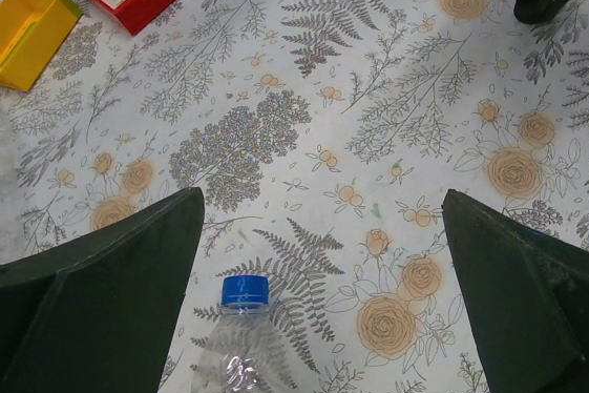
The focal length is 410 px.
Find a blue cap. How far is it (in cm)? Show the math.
Location: (238, 288)
Opposite edges: (223, 290), (268, 290)
Size in the image = 268 - 223 = 45 px
Physical size ~ 2.9 cm
Depth = focal length * physical size / size in the image = 410 * 2.9 / 45 = 26.4 cm
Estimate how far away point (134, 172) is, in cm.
35.6
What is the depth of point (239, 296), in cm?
25.6
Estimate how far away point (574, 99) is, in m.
0.326
